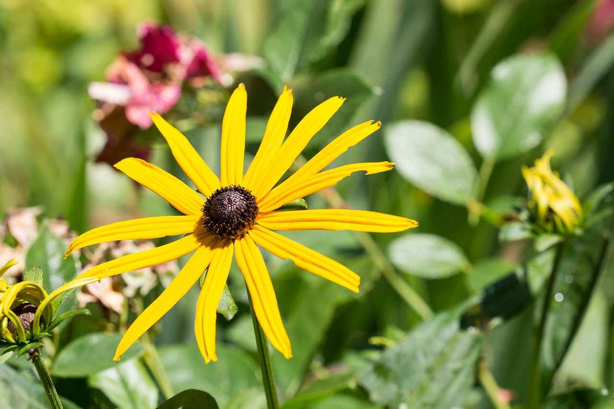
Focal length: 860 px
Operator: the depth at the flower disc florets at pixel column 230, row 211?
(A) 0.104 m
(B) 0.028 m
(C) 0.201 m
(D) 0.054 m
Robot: (C)
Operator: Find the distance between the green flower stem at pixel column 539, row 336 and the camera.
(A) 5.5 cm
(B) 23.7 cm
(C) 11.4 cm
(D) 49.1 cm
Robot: (B)
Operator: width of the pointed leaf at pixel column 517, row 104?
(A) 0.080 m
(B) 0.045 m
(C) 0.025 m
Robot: (C)
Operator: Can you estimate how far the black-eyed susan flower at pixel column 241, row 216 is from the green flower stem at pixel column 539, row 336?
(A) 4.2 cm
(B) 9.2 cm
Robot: (B)
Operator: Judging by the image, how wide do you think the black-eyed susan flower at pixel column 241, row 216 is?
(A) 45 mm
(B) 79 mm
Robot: (B)
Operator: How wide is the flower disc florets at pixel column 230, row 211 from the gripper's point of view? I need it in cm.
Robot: 1.4 cm.
